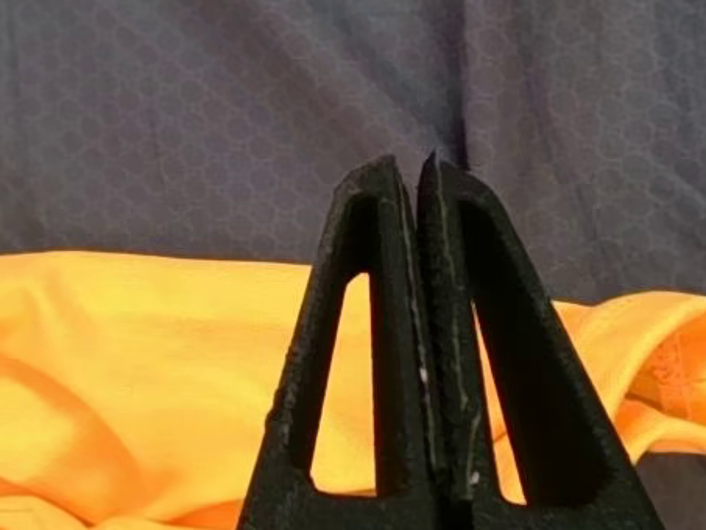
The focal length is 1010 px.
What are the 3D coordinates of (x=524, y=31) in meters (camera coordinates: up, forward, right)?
(0.064, 0.274, 0.046)

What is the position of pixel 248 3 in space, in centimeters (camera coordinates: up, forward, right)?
(7.7, 29.2, -3.1)

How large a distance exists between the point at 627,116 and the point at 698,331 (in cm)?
6.2

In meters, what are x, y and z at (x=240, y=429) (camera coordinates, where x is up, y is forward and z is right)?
(-0.043, 0.269, -0.030)

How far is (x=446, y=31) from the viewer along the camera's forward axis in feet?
0.920

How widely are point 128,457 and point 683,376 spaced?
0.482 feet

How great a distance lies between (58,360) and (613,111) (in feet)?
0.547

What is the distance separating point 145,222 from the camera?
0.301m

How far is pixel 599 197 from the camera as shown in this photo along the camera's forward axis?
0.268 meters

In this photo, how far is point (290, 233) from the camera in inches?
11.48

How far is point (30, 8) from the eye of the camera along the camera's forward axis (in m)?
0.307

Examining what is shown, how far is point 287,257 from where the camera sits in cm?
29.1

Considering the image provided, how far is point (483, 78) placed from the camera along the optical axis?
0.900ft

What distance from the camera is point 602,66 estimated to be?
27.1 cm

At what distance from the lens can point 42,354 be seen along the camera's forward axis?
28.3cm
